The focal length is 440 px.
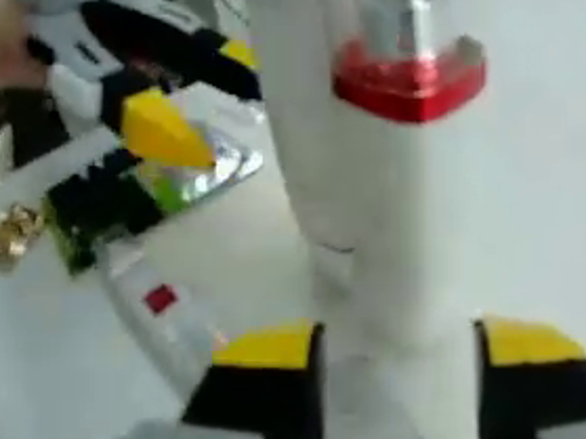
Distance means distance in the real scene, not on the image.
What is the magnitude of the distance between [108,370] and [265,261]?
0.361 feet

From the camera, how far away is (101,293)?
0.828 feet

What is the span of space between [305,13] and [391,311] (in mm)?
113

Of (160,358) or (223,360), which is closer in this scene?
(223,360)

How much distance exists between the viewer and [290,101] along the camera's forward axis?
155mm

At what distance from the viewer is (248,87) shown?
0.818ft

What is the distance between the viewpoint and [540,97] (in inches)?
12.39

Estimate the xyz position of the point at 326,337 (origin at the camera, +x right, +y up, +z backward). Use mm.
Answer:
(14, -57, -207)

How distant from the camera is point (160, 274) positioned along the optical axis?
8.48 inches

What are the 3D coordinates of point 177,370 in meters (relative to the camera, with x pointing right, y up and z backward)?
(-0.060, -0.076, -0.207)

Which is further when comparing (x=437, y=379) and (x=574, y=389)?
(x=437, y=379)

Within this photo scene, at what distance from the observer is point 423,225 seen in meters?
0.128

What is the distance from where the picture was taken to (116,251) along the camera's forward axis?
23.4cm

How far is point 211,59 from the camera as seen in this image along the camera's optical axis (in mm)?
246

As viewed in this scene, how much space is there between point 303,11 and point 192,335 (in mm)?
137

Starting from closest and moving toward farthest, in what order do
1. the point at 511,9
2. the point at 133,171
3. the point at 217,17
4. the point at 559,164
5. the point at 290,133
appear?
the point at 290,133 → the point at 559,164 → the point at 133,171 → the point at 511,9 → the point at 217,17

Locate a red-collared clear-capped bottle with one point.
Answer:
(408, 133)

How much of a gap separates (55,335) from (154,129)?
0.143 metres
